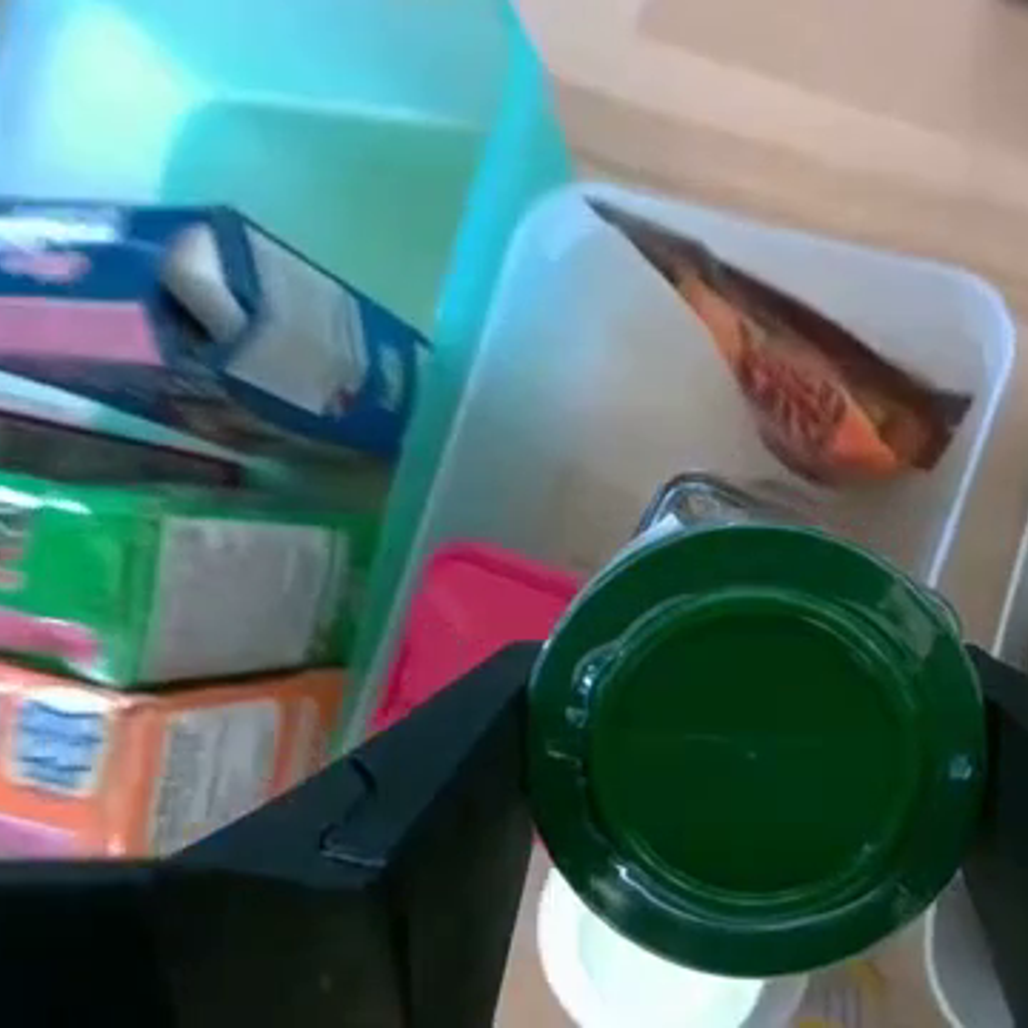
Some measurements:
is there a green-capped jar here
Yes or no?

Yes

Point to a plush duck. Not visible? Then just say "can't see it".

can't see it

Find a red lid. Give the pixel, then the depth in millimeters. Not visible? Then just say "can't see it".

<486, 618>, 213 millimeters

